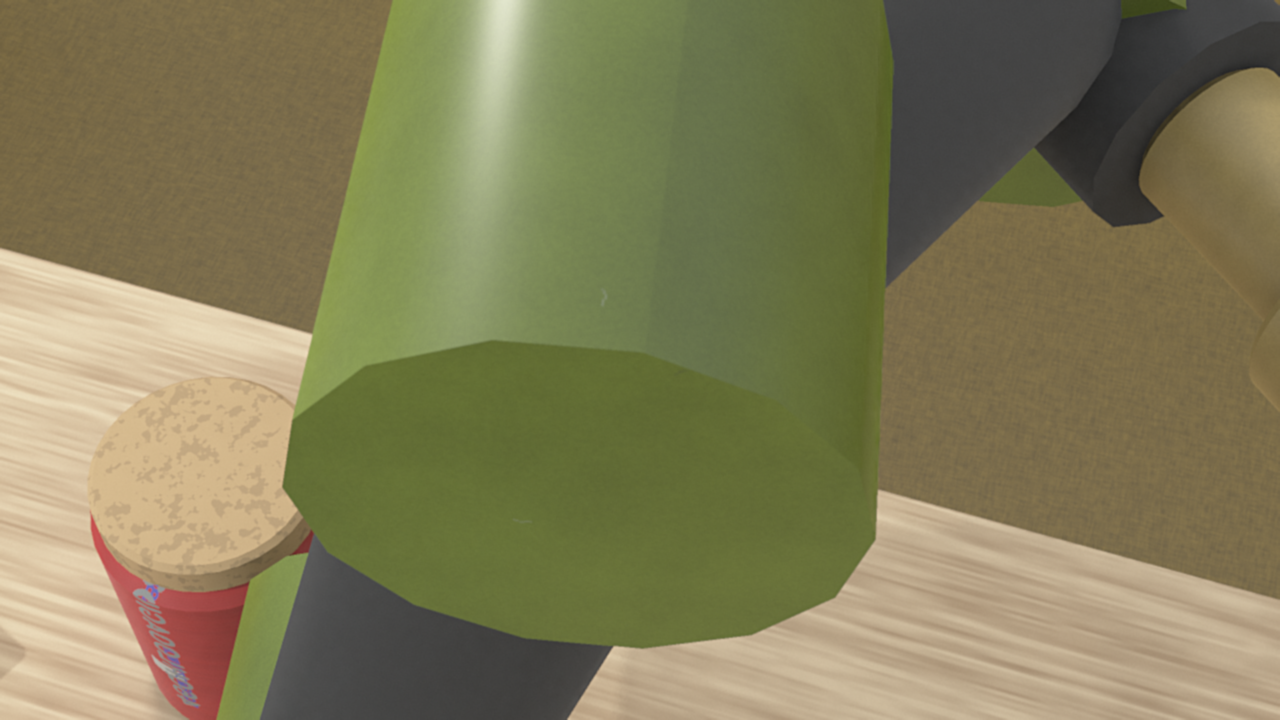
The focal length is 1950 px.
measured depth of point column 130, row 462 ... 59.9 cm.
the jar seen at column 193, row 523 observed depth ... 58.7 cm.
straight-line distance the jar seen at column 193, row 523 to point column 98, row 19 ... 159.7 cm.
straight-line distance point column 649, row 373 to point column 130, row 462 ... 37.0 cm.
